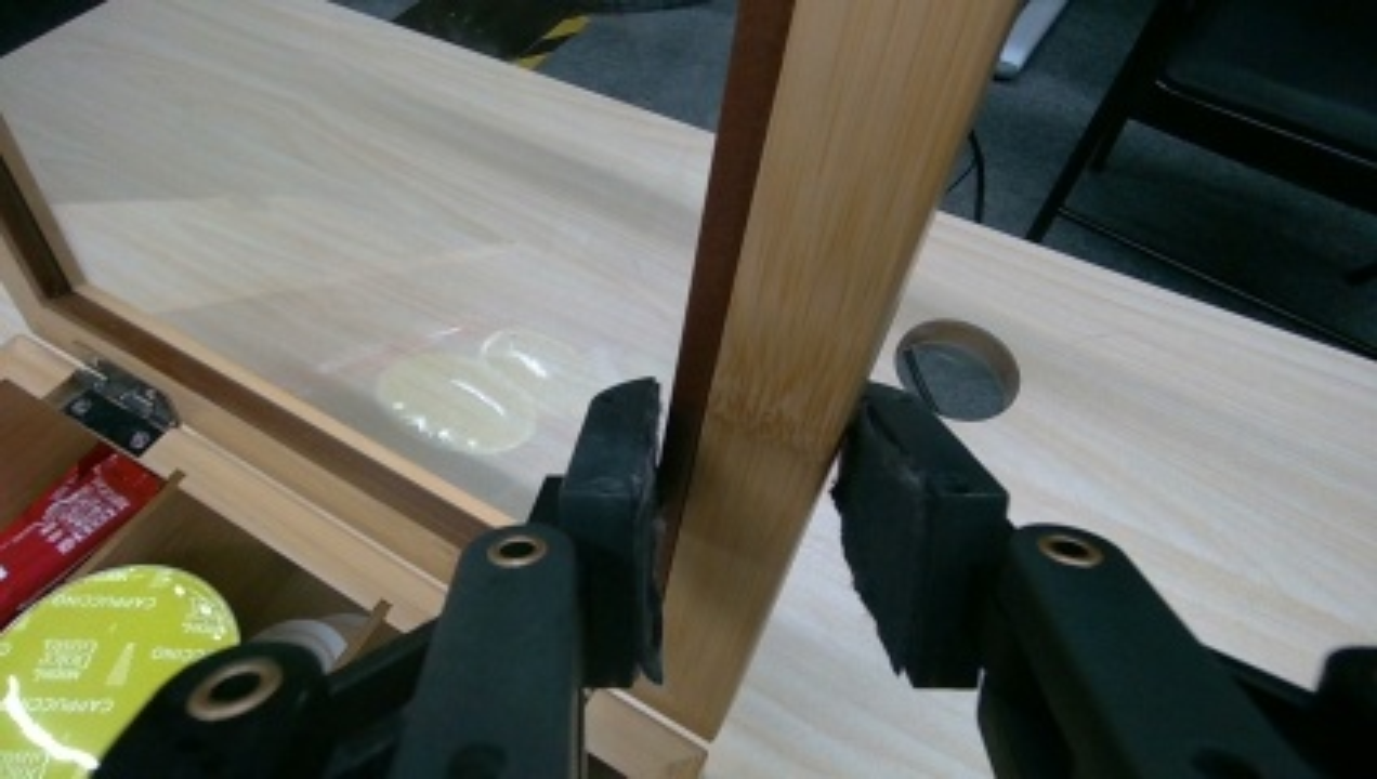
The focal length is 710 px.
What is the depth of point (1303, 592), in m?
0.24
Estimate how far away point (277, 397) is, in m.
0.17
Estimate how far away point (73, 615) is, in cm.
16.0
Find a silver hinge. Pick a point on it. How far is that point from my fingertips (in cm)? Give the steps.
Where the fingertips would meet: pixel (743, 430), depth ≈ 11.2 cm
Silver hinge: pixel (121, 407), depth ≈ 19.4 cm
Forward = object depth - fingertip depth = 19.4 - 11.2 = 8.2 cm
Right of the fingertips ≈ -16.5 cm
Down from the fingertips ≈ -0.1 cm
Straight-line distance = sqrt(forward^2 + right^2 + down^2) = sqrt(8.2^2 + (-16.5)^2 + (-0.1)^2) = 18.4 cm
